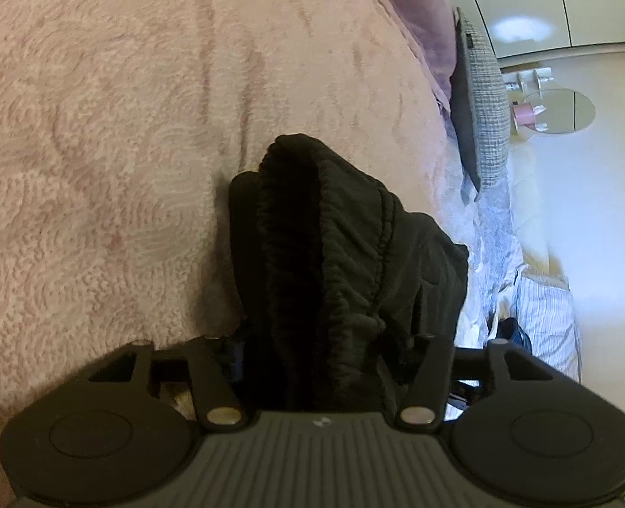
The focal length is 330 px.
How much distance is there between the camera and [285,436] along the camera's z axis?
5.7cm

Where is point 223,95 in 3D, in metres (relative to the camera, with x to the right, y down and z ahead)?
(-0.042, -0.074, 0.139)

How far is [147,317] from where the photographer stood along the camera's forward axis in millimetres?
104

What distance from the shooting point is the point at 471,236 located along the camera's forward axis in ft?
2.288

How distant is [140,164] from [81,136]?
0.97 inches

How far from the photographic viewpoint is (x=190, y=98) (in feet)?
0.395

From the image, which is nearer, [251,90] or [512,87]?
[251,90]

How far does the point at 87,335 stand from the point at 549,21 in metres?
2.559

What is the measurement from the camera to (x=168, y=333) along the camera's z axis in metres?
0.112

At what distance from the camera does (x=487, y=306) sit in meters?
0.852

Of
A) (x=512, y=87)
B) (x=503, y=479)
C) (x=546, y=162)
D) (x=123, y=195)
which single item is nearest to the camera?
(x=503, y=479)

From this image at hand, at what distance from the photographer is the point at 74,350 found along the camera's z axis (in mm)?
77

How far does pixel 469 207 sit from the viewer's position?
2.269 feet

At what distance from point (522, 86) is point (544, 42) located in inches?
17.83

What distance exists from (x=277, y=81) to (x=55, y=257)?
0.540 ft

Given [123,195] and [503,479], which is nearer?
[503,479]

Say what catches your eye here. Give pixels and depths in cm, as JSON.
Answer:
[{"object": "grey checked pillow", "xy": [483, 105], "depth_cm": 57.2}, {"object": "black garment", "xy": [341, 269], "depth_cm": 11.4}, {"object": "pink bedspread", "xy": [106, 136], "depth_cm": 8.9}]

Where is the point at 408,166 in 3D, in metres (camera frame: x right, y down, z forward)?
(0.123, -0.113, 0.407)
